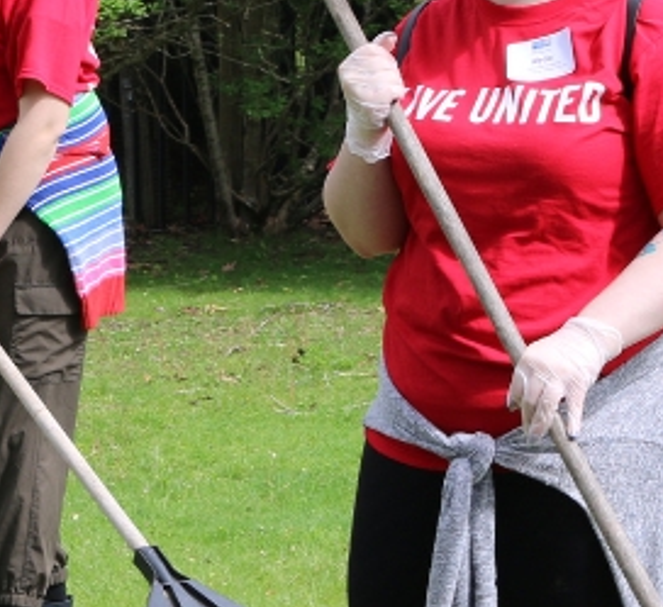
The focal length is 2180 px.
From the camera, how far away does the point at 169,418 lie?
344 inches

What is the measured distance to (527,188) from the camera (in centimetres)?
315

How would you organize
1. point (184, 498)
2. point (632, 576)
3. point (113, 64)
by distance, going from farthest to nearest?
point (113, 64) → point (184, 498) → point (632, 576)

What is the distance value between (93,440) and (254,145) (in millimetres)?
6347

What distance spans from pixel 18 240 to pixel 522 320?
2075 mm

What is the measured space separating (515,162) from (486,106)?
0.10 meters

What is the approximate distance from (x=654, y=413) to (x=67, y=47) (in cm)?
201

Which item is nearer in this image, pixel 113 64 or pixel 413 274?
pixel 413 274

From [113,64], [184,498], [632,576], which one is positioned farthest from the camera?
[113,64]

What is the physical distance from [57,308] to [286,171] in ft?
31.6

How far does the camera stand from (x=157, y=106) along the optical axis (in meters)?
14.6

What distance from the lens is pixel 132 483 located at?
299 inches

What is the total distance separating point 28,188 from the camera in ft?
15.7

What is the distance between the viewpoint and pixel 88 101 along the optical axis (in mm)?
5094

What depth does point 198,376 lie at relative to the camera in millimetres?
9748

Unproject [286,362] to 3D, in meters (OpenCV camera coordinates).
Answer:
(-0.21, 0.27, 9.98)

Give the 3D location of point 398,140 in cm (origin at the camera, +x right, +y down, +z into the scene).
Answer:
(10, -24, 316)

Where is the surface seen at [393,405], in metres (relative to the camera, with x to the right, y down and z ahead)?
(0.09, 0.16, 3.33)

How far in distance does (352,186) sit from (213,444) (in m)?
4.91

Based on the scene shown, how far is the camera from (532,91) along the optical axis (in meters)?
3.15

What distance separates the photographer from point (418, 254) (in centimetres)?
331

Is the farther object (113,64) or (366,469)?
(113,64)
